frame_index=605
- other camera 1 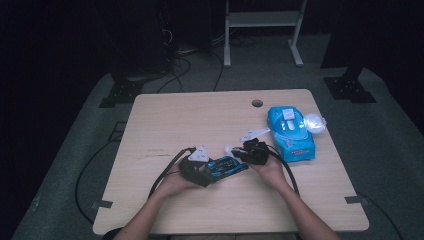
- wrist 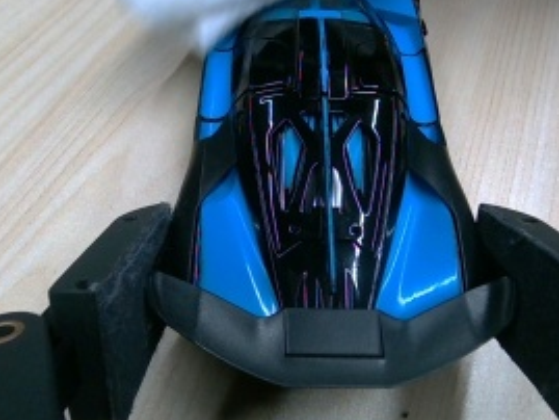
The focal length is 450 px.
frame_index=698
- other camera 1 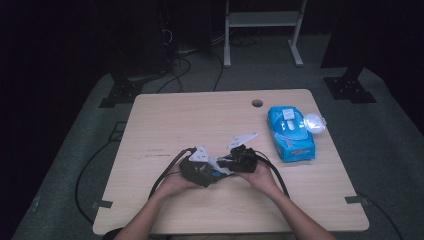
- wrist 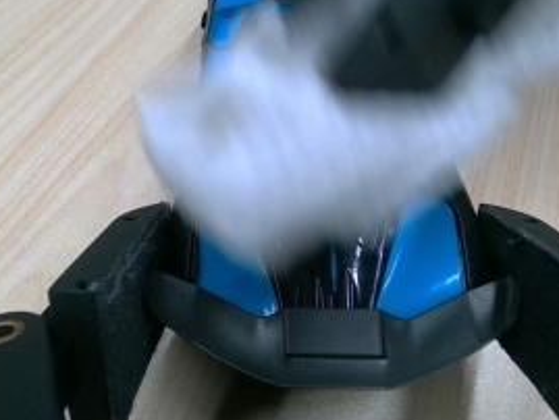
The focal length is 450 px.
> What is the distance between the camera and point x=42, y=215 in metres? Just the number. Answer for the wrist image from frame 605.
0.128
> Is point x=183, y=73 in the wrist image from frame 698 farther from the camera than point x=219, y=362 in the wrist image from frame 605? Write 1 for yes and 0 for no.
1
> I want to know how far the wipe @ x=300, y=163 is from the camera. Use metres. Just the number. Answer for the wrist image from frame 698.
0.056
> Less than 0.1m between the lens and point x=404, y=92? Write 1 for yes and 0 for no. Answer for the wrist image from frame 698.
1
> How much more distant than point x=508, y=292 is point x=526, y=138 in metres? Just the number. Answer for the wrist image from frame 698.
0.066
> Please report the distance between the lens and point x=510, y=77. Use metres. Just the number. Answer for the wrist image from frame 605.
0.155
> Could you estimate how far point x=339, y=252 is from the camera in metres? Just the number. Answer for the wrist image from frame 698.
0.081
